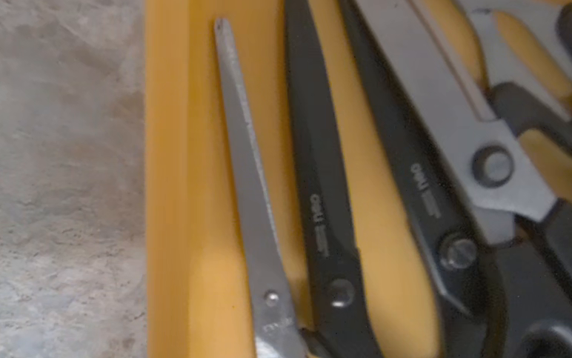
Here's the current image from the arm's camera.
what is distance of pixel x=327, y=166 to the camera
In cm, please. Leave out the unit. 13.1
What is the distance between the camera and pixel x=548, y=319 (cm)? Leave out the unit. 13.5
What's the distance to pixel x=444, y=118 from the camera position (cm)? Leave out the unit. 13.2
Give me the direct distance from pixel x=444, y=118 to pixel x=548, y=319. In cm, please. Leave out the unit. 5.1
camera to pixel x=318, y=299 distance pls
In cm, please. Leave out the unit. 13.3
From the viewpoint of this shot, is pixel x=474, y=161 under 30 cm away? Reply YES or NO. YES.
